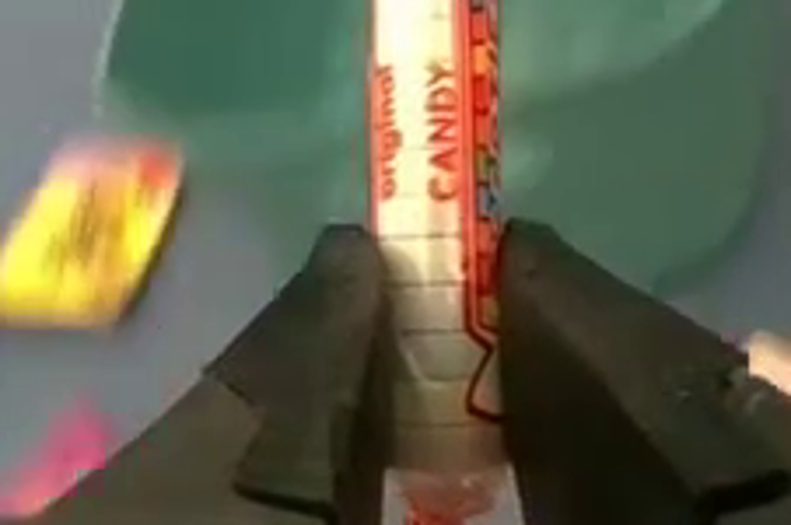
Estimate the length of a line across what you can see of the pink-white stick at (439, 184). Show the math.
True span ≈ 1.2 cm
Edges: (374, 187), (500, 183)
Apparent span = sqrt((500 - 374)^2 + (187 - 183)^2) = 126 px
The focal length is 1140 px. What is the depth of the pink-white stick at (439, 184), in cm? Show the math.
Distance from the camera = focal length * true span / apparent span = 1140 * 1.2 / 126 = 10.9 cm
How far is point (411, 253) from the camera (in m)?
0.10
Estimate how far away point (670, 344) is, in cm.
7.8
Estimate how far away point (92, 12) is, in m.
0.58
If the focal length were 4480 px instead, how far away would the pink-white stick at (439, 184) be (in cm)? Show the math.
Distance from the camera = focal length * true span / apparent span = 4480 * 1.2 / 126 = 42.7 cm
